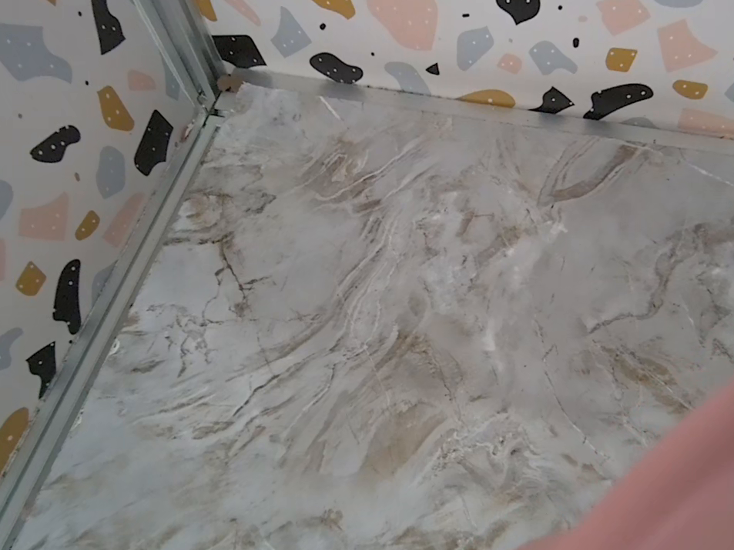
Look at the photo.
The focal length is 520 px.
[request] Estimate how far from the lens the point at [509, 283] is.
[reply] 0.364 m
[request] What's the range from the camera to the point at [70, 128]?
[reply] 0.430 m
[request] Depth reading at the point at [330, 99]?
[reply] 0.478 m
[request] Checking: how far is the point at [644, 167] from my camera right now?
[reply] 0.396 m
